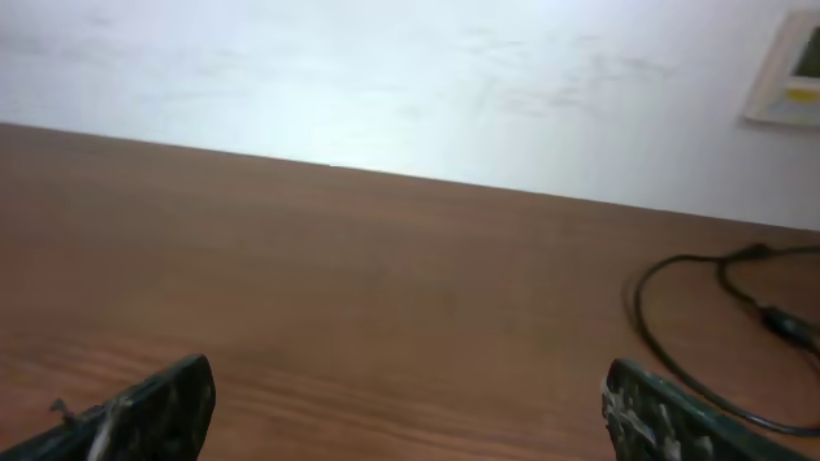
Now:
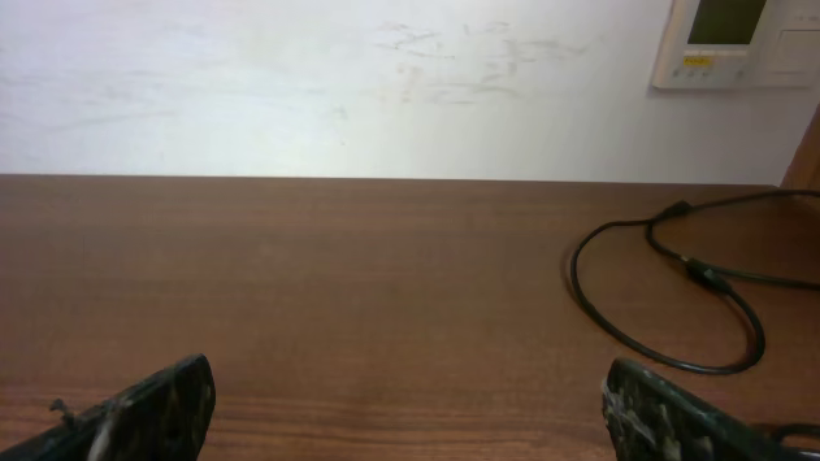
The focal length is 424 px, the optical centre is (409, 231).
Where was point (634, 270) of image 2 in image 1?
[703, 309]
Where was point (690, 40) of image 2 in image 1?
[796, 72]
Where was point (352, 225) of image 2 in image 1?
[413, 224]
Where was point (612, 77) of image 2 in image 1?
[701, 103]
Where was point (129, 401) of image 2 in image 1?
on the gripper
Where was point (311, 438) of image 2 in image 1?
[361, 428]
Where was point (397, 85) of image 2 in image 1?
[473, 90]
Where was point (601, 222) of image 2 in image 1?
[669, 254]
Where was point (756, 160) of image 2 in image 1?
out of view
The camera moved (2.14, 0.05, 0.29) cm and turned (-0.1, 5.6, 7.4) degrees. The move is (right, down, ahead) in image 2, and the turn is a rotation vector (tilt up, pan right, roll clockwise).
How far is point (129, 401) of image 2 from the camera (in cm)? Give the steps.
Match in image 1: it moves with the camera, so can't triangulate
Depth by eye ≈ 7.2 cm
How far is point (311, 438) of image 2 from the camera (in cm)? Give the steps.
Match in image 1: (361, 428)
Lens distortion: small
Without the rotation = (361, 428) rotated by (0.1, -5.6, -7.4) degrees = (345, 437)
Shift in x = 345 − 311 = 34 px
Pixels from centre = 345 − 409 = -64 px
Depth = (focal length × move right − pixels from centre × move ahead) ÷ shift = (424 × 2.14 − (-64) × 0.29) ÷ 34 = (907.36 − (-18.56)) ÷ 34 = 925.92 ÷ 34 = 27.2 cm
